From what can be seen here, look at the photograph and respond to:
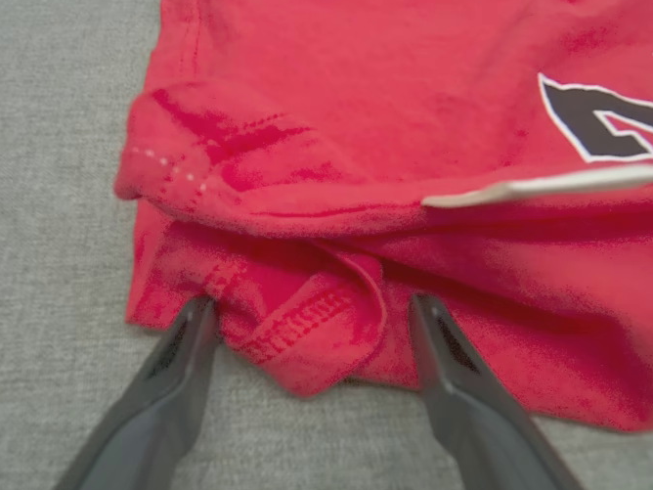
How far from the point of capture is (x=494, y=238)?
0.347 feet

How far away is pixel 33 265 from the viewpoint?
11.5cm

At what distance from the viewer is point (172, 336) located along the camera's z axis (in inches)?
3.54

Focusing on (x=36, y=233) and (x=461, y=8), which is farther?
(x=461, y=8)

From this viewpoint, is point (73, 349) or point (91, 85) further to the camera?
point (91, 85)

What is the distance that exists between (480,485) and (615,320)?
0.178 ft

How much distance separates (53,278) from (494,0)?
0.211 metres

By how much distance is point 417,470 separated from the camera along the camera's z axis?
0.094 metres

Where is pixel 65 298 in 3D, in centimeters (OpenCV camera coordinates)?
(-6.1, 1.2, 11.0)

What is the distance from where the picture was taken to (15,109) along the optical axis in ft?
0.500

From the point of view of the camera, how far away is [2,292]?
0.110m

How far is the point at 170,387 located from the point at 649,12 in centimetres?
26.1

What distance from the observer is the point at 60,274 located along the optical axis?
0.114 metres

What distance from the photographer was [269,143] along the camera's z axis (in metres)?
0.118

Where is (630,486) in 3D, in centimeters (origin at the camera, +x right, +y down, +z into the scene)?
(6.4, 5.1, 9.7)

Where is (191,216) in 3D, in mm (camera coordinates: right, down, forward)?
(-26, -6, 94)

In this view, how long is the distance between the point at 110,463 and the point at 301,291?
49 mm

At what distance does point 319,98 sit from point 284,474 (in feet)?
0.373

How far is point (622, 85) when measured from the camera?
18.5 cm

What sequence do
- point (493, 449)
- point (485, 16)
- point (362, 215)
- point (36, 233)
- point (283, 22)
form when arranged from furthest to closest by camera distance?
point (485, 16) > point (283, 22) > point (36, 233) > point (362, 215) > point (493, 449)

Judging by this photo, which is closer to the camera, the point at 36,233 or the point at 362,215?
the point at 362,215

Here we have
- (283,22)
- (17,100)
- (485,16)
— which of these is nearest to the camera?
(17,100)

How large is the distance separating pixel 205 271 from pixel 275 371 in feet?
0.084
